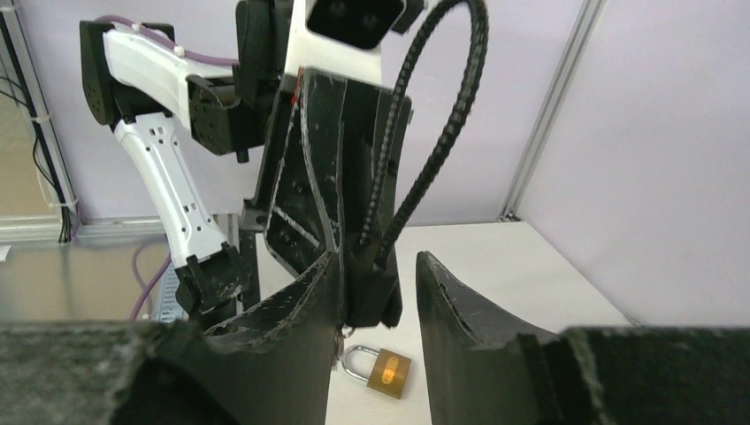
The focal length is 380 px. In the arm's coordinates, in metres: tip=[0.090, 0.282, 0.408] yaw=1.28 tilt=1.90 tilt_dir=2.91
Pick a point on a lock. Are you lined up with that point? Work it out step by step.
Lock: at (386, 380)
Spot straight below the gripper: (370, 290)
Offset right in the image ≈ 0.072 m
Offset up in the image ≈ 0.217 m, ignoring height (the point only appears below the landing spot because of the viewpoint)
Image right, in the arm's axes = (cos(yaw), sin(yaw)) = (cos(1.28), sin(1.28)) = (0.287, 0.958)
Image up, in the arm's axes = (-sin(yaw), cos(yaw)) = (-0.958, 0.287)
Move = offset right * image right + offset up * image up = 0.072 * (0.287, 0.958) + 0.217 * (-0.958, 0.287) = (-0.187, 0.131) m
Goal = tip + move = (0.090, 0.282) + (-0.187, 0.131) = (-0.097, 0.413) m
Length of the move = sqrt((-0.187)^2 + 0.131^2) = 0.228 m
Lined up (within 0.02 m)? 0.228 >= 0.02, so no
